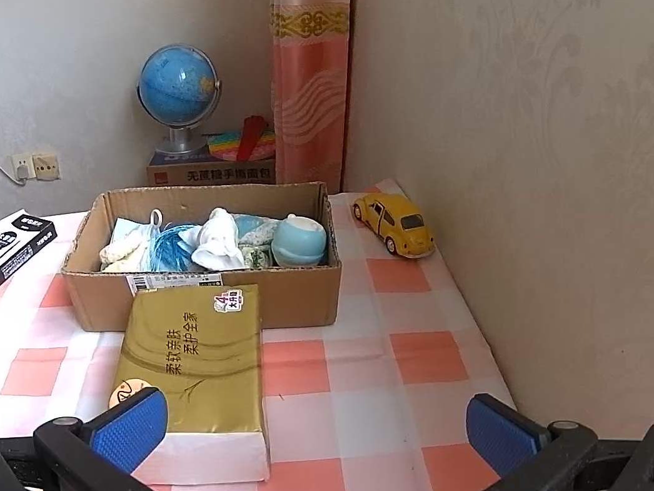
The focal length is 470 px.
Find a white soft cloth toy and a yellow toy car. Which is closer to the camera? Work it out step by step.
White soft cloth toy: pixel (214, 240), depth ≈ 36.9 cm
Yellow toy car: pixel (395, 217), depth ≈ 47.5 cm
Depths: 36.9 < 47.5
Closer to the camera: white soft cloth toy
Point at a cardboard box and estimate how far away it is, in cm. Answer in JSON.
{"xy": [297, 296], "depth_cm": 36.8}
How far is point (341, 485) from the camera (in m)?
0.279
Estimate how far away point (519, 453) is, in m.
0.097
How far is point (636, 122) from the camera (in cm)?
19.4
